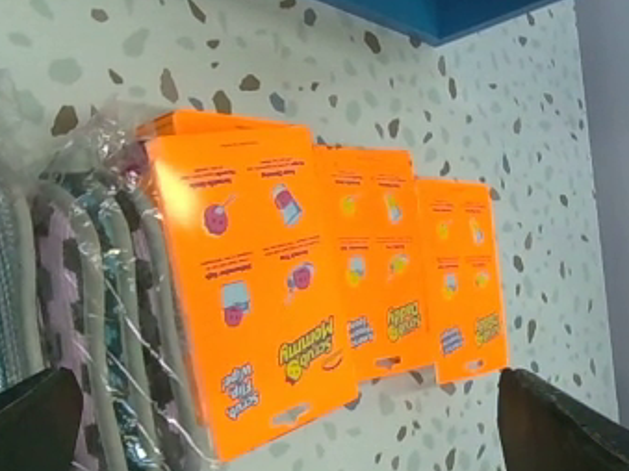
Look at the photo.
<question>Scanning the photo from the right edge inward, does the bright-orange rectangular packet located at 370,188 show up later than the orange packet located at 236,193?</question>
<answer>no</answer>
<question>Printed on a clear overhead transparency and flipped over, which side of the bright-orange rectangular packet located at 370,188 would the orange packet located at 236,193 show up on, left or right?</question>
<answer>right</answer>
